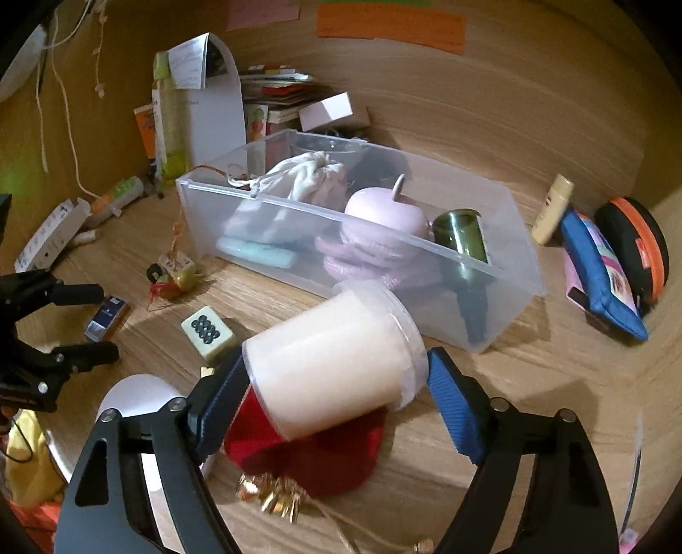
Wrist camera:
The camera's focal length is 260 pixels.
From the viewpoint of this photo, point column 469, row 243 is 16.3 cm away.
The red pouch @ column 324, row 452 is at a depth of 11.0 cm.
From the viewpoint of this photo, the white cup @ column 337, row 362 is 9.7 cm away.
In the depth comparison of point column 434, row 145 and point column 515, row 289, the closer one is point column 515, row 289.
